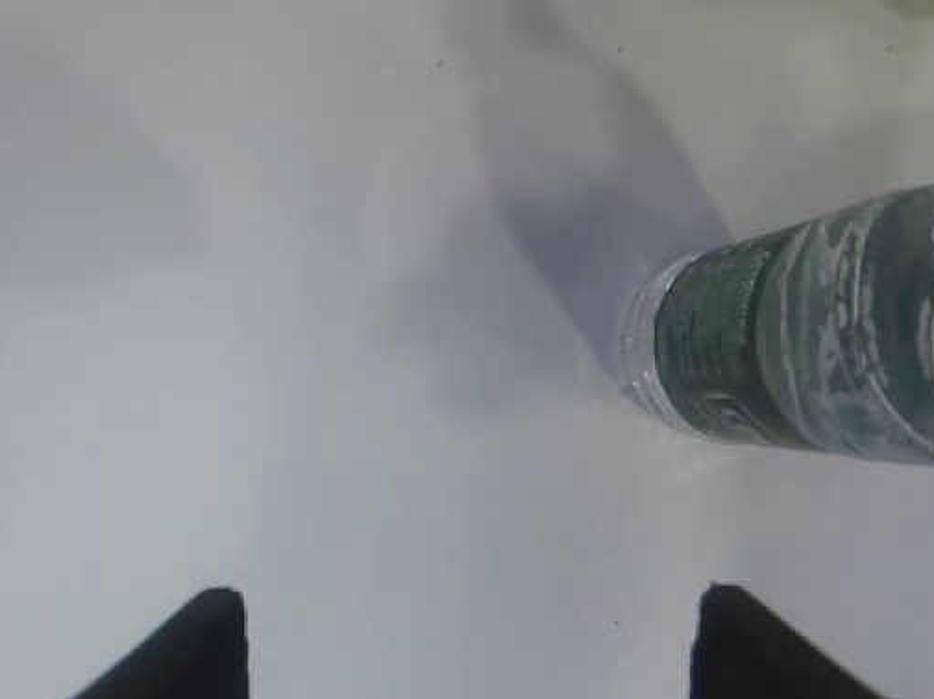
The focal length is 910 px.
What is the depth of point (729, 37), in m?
0.283
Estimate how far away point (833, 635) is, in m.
0.298
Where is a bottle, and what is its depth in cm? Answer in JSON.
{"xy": [860, 322], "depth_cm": 17.6}
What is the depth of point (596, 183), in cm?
27.5
